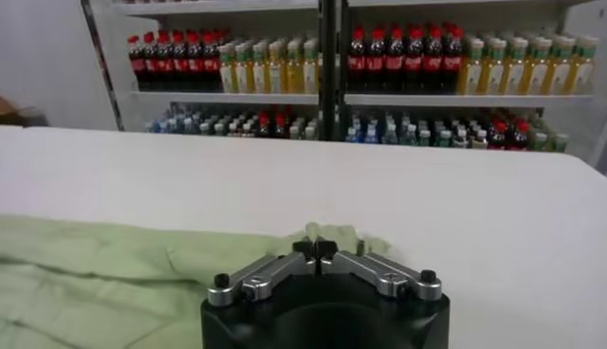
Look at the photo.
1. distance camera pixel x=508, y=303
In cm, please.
About 28.6cm
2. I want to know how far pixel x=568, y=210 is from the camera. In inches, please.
About 15.9in
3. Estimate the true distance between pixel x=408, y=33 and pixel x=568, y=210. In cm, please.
About 98.4cm
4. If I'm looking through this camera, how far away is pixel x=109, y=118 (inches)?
About 89.6in
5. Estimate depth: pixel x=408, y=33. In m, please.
About 1.188m
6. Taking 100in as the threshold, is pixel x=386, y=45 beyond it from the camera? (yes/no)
No
